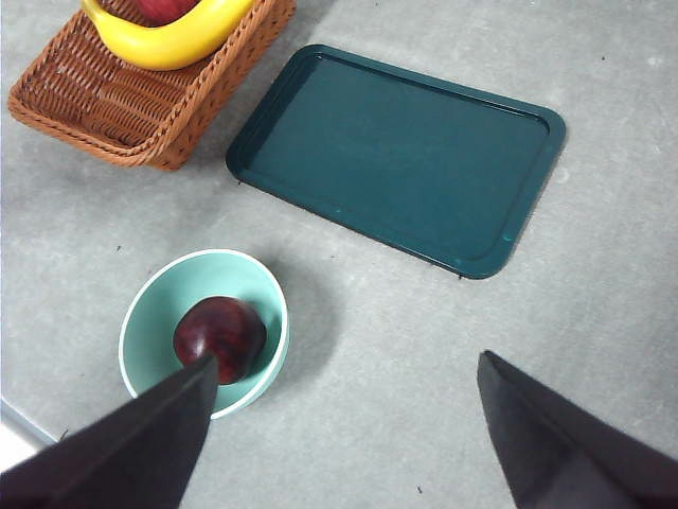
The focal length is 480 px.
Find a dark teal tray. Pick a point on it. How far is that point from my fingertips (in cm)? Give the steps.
Where the fingertips would meet: at (351, 367), depth ≈ 12.3 cm
Dark teal tray: at (397, 154), depth ≈ 41.5 cm
Ahead = object depth - fingertip depth = 41.5 - 12.3 = 29.2 cm
Right of the fingertips ≈ 4.3 cm
Down from the fingertips ≈ -11.6 cm
Straight-line distance = sqrt(ahead^2 + right^2 + down^2) = sqrt(29.2^2 + 4.3^2 + (-11.6)^2) = 31.7 cm
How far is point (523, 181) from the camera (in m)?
0.381
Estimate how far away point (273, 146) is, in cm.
44.3
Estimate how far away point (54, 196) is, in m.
0.471
